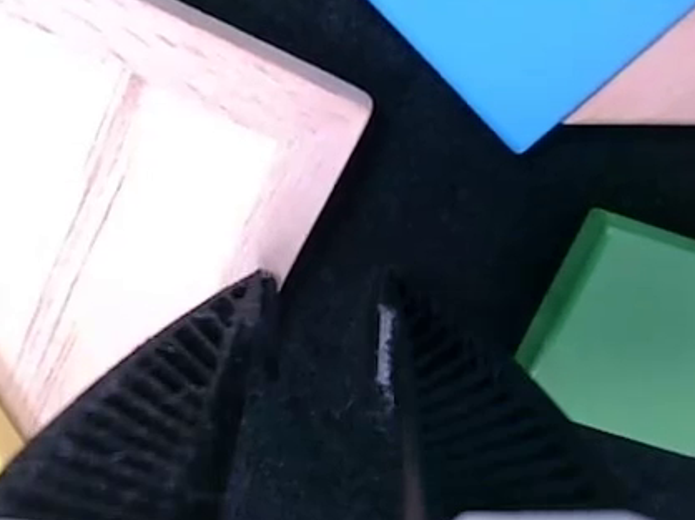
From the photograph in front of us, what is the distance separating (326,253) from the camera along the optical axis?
0.129 meters

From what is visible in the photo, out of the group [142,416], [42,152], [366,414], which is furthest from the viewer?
[366,414]

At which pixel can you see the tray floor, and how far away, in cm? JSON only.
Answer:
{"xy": [2, 145], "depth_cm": 12.0}

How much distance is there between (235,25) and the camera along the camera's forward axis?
4.35 inches

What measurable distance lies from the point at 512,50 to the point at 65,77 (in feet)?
0.223

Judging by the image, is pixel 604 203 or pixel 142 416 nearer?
pixel 142 416

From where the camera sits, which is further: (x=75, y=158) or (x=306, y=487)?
(x=306, y=487)

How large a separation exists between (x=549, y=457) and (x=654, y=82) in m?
0.054

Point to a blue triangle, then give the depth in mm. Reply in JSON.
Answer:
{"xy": [534, 37], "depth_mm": 104}

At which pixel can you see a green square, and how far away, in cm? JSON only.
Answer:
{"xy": [659, 329], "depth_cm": 12.4}

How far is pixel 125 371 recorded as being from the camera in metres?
0.104

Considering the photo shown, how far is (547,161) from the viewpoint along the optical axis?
0.395ft

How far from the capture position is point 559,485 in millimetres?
88

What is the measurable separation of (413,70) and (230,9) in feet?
0.095

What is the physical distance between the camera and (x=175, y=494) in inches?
3.41

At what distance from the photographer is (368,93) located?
4.55 inches

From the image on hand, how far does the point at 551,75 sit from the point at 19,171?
0.280ft

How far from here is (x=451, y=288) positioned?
0.432 ft

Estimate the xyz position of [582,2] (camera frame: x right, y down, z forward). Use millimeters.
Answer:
(32, -35, 101)

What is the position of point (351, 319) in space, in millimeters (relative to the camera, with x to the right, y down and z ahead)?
(1, 11, 135)
